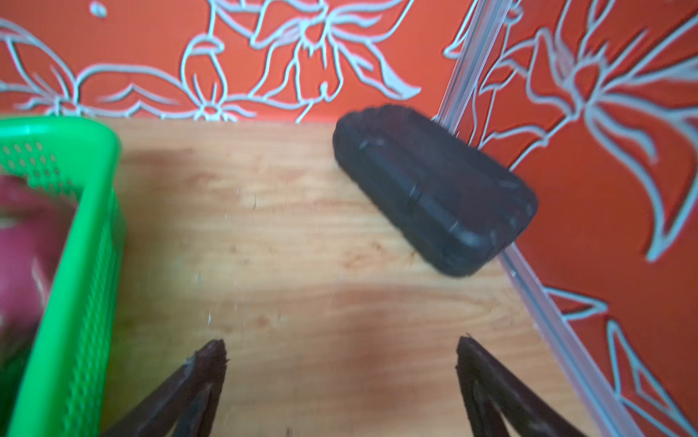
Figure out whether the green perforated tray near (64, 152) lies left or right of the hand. I'd say left.
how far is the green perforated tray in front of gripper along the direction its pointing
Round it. 7 in or so.
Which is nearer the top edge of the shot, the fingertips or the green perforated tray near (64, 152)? The green perforated tray near (64, 152) is nearer the top of the shot than the fingertips.
